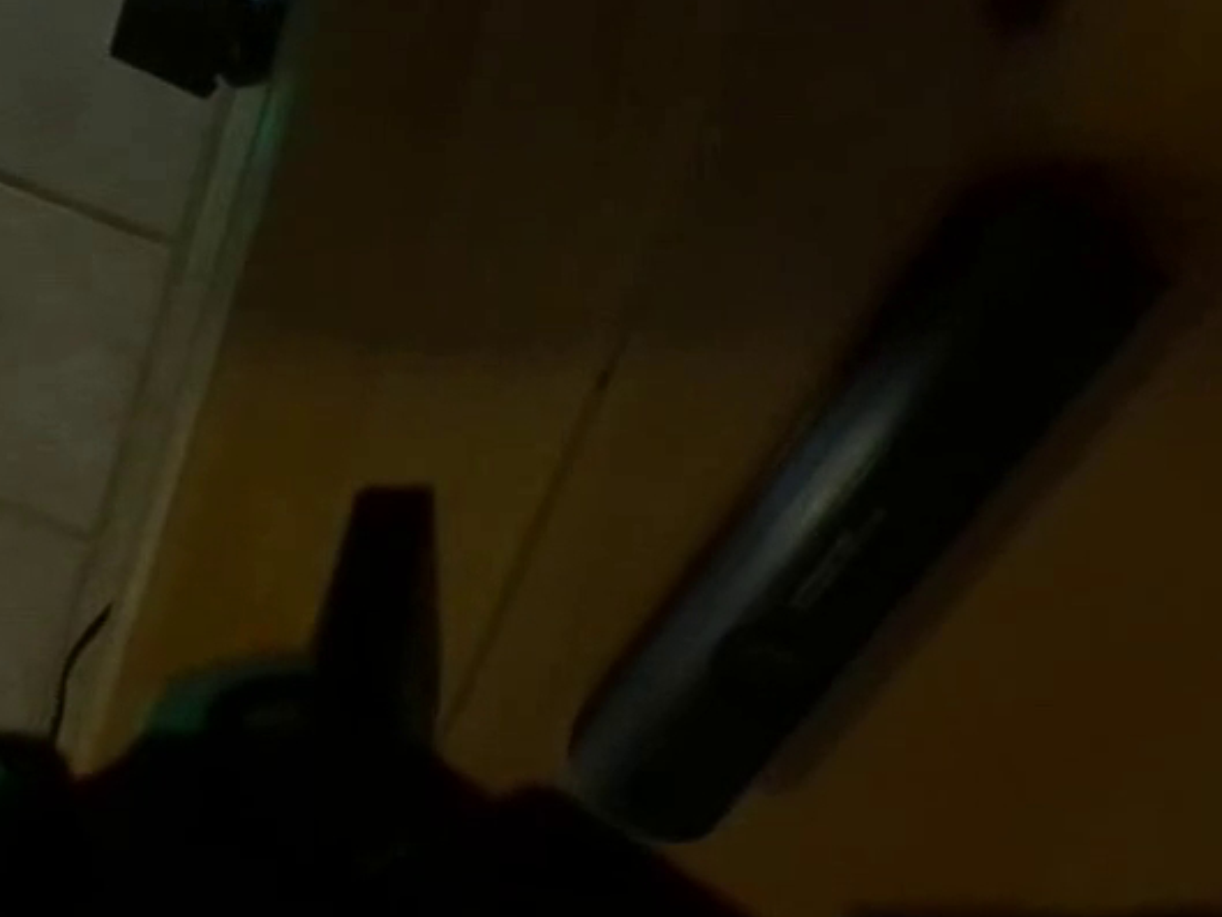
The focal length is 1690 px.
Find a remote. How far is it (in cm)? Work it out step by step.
Pixel: (816, 567)
Edges: (780, 450), (933, 570)
Size in pixels = sqrt((933 - 780)^2 + (570 - 450)^2) = 194 px
Real size ≈ 4.0 cm
Distance = focal length * real size / size in pixels = 1690 * 4.0 / 194 = 34.8 cm
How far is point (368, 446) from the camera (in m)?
0.377
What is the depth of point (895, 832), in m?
0.420
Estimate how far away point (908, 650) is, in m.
0.391
